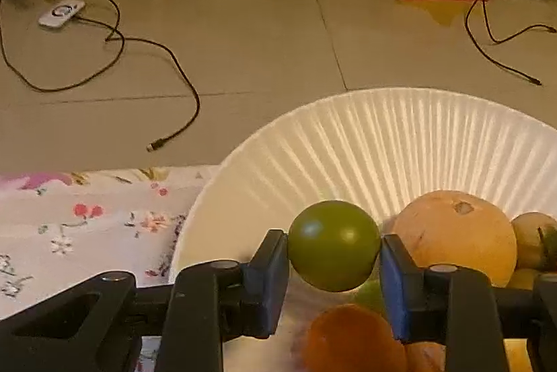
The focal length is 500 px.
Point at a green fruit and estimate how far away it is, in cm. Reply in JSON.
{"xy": [334, 240], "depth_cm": 14.4}
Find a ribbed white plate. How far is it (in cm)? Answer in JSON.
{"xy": [375, 149], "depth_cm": 22.4}
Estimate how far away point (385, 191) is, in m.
0.221
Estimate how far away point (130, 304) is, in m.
0.088
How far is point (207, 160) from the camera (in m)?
0.670
